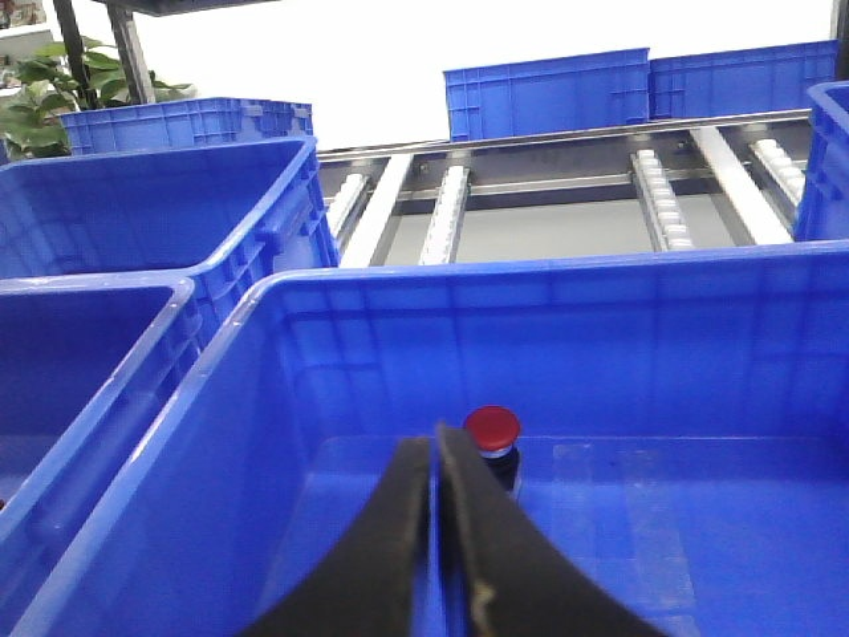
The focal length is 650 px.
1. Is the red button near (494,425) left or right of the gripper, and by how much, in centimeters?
Right by 4.5 centimeters.
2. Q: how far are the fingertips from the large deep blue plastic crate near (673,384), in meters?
0.406 meters.
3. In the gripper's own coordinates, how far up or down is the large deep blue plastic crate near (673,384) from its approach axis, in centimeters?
Down by 15.2 centimeters.
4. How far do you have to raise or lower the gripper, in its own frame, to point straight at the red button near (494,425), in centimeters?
Down by 16.2 centimeters.
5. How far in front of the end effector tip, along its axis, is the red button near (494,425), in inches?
11.4 inches.
